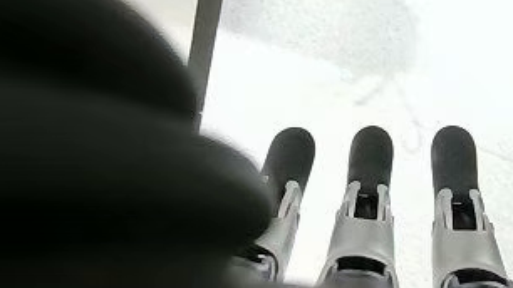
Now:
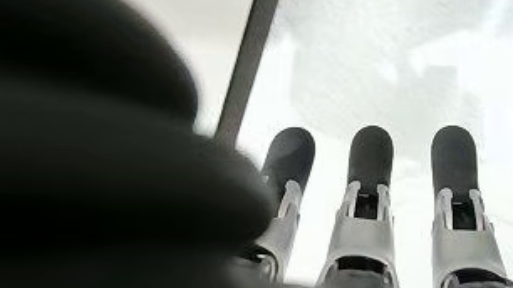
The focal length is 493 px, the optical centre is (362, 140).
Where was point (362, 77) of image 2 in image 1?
[328, 21]
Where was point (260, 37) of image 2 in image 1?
out of view
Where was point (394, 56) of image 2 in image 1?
out of view
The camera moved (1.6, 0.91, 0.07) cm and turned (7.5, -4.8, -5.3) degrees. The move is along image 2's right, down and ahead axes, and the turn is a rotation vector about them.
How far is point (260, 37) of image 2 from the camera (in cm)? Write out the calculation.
In image 1: out of view, so can't triangulate
Estimated depth ~ 51.0 cm
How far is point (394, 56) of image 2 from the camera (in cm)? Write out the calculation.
In image 1: out of view, so can't triangulate
Estimated depth ~ 49.2 cm
